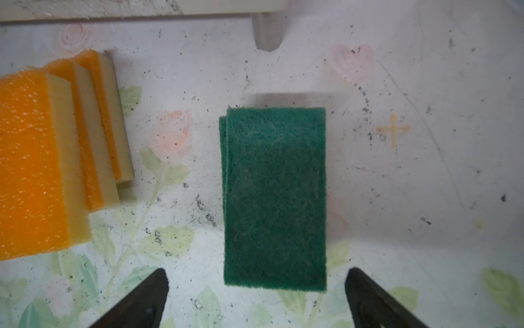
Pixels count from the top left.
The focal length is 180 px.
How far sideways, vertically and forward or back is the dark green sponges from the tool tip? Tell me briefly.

About 1.4 cm right, 1.4 cm up and 4.6 cm forward.

